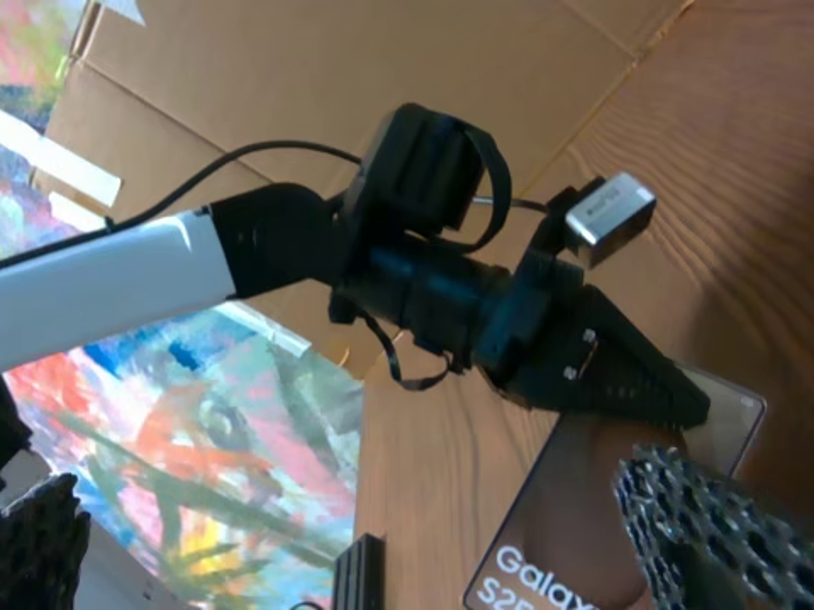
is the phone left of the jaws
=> No.
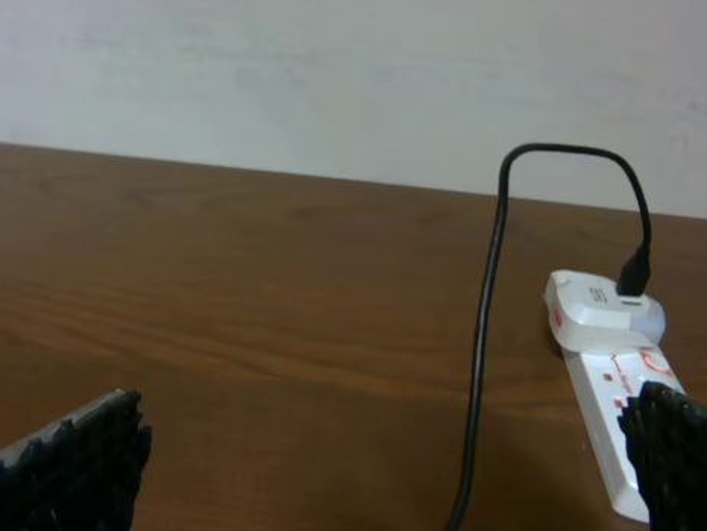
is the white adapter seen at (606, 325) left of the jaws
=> No.
